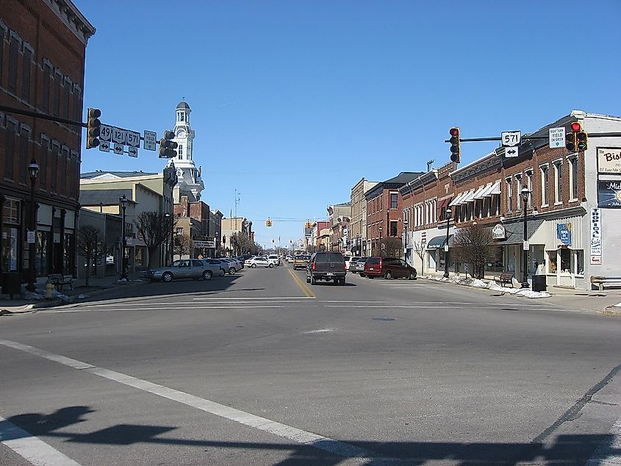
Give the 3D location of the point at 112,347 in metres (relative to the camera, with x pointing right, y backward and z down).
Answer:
(-4.01, -12.54, 2.31)

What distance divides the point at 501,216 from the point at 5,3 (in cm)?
3256

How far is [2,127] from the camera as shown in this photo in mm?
29609

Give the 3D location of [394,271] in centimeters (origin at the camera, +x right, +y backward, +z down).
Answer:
(660, -4891, 304)

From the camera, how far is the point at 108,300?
26516 millimetres

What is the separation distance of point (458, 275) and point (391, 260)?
619 centimetres

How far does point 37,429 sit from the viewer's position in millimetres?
6734

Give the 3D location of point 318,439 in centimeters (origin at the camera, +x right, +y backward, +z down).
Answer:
(8, -638, 212)

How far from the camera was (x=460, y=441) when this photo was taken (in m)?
6.36

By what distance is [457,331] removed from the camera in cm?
1526

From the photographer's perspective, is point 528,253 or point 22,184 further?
point 528,253

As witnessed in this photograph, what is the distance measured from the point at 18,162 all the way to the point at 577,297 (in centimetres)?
2781

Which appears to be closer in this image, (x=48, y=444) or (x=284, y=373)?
(x=48, y=444)

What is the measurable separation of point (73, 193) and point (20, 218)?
8.50m

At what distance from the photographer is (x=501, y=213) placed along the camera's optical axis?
43.7 m

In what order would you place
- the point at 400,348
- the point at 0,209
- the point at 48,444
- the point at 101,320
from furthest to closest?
the point at 0,209
the point at 101,320
the point at 400,348
the point at 48,444

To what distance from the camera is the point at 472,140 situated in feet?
70.7

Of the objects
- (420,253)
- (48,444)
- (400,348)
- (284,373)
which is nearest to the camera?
(48,444)

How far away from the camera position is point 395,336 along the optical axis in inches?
564

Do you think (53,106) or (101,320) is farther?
(53,106)

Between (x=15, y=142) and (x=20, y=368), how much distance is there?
24000 millimetres

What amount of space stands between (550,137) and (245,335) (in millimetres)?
12540

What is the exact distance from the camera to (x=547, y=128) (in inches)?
1411
